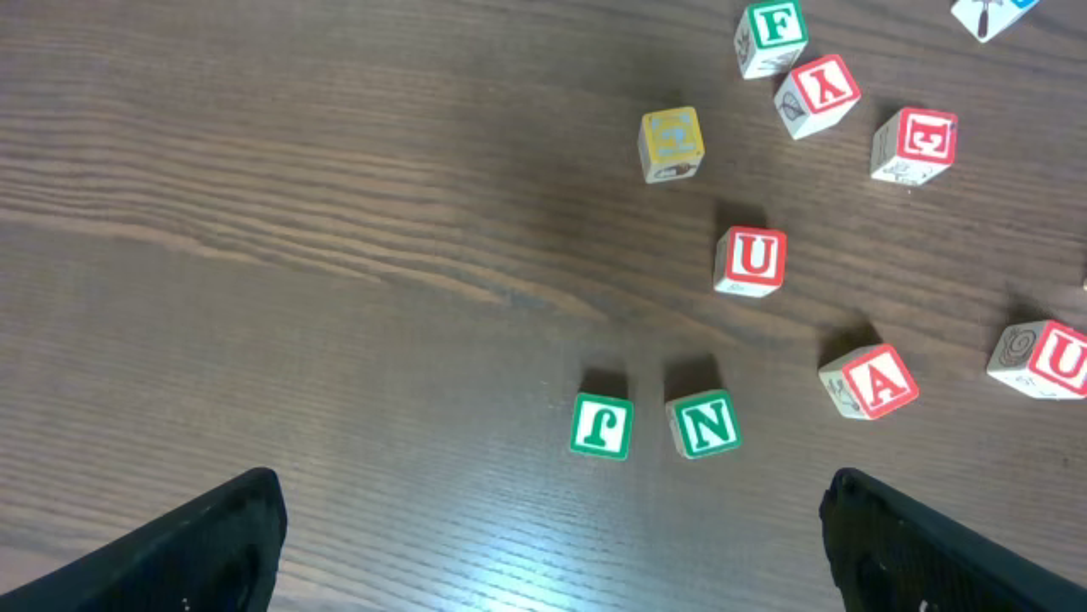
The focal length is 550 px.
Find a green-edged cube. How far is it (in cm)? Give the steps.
Pixel: (602, 413)
Endpoints: (572, 421), (631, 431)
Span in the image = sqrt((631 - 572)**2 + (431 - 421)**2) = 60 px
Real span ~ 3.0 cm
Distance = focal length * real span / span in the image = 550 * 3.0 / 60 = 27.5 cm
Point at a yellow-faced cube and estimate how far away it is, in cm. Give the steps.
Pixel: (670, 136)
Endpoints: (665, 111), (676, 177)
Span in the image = sqrt((676 - 665)**2 + (177 - 111)**2) = 67 px
Real span ~ 3.7 cm
Distance = focal length * real span / span in the image = 550 * 3.7 / 67 = 30.4 cm
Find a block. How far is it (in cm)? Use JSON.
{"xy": [1040, 356], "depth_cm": 27.6}
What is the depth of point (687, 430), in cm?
28.1
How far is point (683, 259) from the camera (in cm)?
32.7
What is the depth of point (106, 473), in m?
0.33
